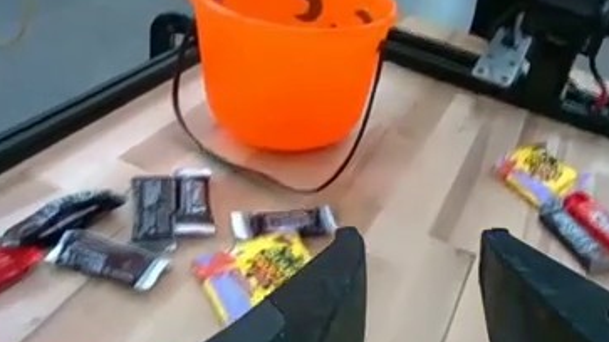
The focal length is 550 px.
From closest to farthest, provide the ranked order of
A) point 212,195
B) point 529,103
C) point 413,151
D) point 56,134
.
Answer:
point 212,195
point 56,134
point 413,151
point 529,103

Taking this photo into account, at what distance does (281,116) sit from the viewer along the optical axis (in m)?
0.474

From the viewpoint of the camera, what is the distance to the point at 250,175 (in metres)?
0.485

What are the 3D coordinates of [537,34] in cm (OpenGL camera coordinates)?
(27.0, 15.8, -59.6)

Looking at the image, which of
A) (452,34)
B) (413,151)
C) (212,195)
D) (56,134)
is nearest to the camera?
(212,195)

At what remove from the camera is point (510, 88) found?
0.637 m

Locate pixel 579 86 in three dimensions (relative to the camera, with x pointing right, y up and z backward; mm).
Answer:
(351, 108, -652)

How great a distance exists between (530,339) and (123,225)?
38.4 cm

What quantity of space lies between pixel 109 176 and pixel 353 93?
214 mm

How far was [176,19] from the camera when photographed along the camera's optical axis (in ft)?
2.099

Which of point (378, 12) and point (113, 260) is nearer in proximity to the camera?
point (113, 260)

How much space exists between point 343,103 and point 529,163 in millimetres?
205

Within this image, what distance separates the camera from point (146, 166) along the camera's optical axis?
1.577 feet

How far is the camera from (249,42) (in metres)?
0.428

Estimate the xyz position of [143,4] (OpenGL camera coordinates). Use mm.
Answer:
(-811, 855, -2878)

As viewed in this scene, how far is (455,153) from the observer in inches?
21.46

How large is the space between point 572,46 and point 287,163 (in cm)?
35.1

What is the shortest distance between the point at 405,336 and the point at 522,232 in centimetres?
16.4

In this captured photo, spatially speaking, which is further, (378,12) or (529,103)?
(529,103)

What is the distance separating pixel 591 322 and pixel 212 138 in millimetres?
475

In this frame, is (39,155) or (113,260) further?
(39,155)

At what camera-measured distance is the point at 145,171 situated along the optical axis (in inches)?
18.68

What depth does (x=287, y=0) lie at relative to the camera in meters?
0.564
